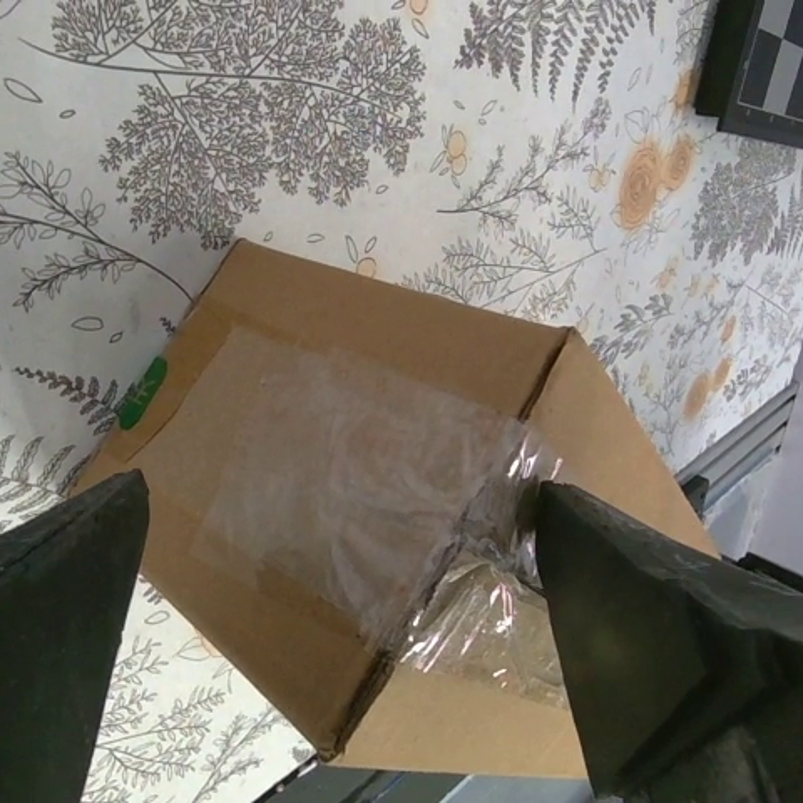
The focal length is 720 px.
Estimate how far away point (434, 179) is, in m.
0.269
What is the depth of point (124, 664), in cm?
24.6
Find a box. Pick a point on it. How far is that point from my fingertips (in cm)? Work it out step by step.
Where the fingertips would meet: at (339, 500), depth ≈ 14.9 cm
Box: at (338, 393), depth ≈ 16.8 cm
Forward = object depth − fingertip depth = 16.8 − 14.9 = 1.9 cm
Right of the fingertips ≈ 0.0 cm
Down from the fingertips ≈ -2.2 cm
Straight-line distance = √(forward² + right² + down²) = √(1.9² + 0.0² + (-2.2)²) = 2.9 cm
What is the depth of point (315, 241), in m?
0.240
